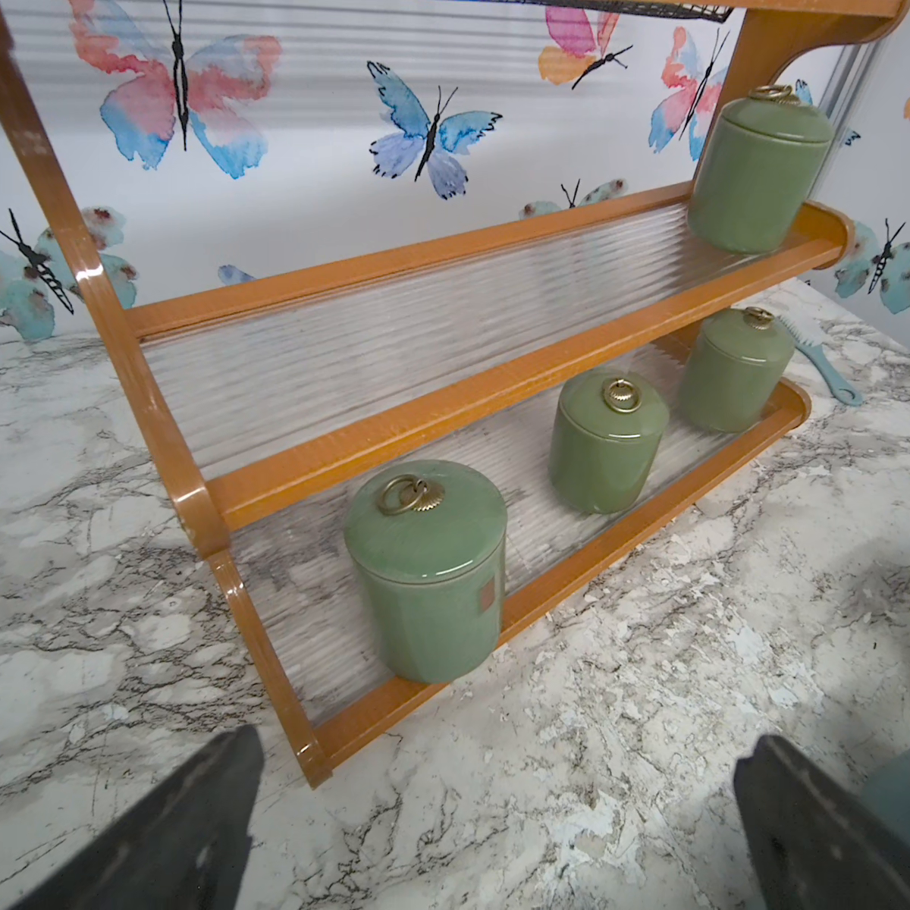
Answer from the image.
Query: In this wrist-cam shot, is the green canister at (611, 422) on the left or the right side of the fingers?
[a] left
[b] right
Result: b
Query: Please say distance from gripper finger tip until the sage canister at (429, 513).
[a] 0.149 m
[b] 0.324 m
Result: a
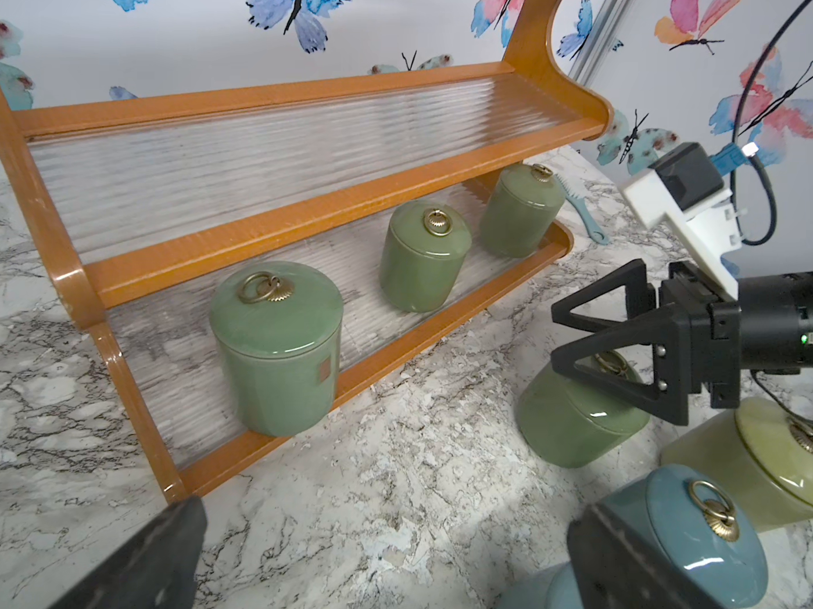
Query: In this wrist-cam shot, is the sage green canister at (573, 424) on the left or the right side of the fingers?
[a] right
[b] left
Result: a
